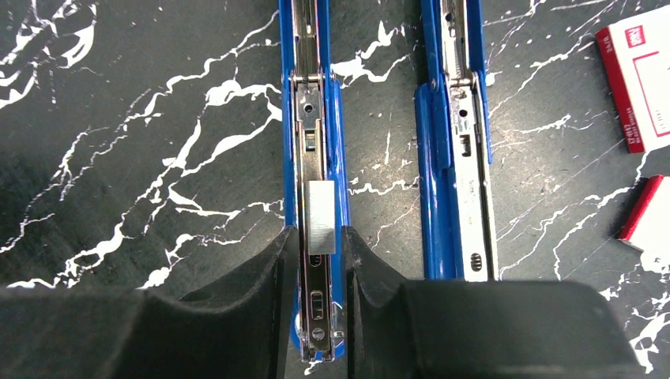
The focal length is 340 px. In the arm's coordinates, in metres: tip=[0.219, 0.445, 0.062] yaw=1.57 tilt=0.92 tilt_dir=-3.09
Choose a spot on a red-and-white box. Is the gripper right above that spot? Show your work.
Red-and-white box: pixel (634, 39)
Going straight down, the gripper lands at: (320, 231)
Gap right in the picture ≈ 0.160 m
Gap up in the picture ≈ 0.096 m
Picture right, in the arm's axes = (cos(yaw), sin(yaw)) = (cos(1.57), sin(1.57)) = (0.001, 1.000)
Picture up, in the arm's axes = (-sin(yaw), cos(yaw)) = (-1.000, 0.001)
Move = gap right * picture right + gap up * picture up = 0.160 * (0.001, 1.000) + 0.096 * (-1.000, 0.001) = (-0.096, 0.160) m
New position = tip + move = (0.219, 0.445) + (-0.096, 0.160) = (0.123, 0.605) m
Length of the move = sqrt((-0.096)^2 + 0.160^2) = 0.187 m
Lined up (within 0.02 m)? 0.187 >= 0.02, so no
